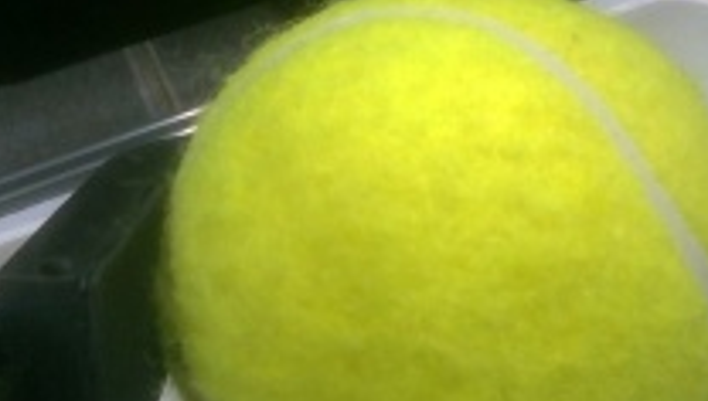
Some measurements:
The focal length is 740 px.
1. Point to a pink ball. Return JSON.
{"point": null}
2. Point to the yellow tennis ball. Return JSON.
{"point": [464, 249]}
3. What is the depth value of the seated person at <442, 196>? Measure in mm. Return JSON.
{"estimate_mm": null}
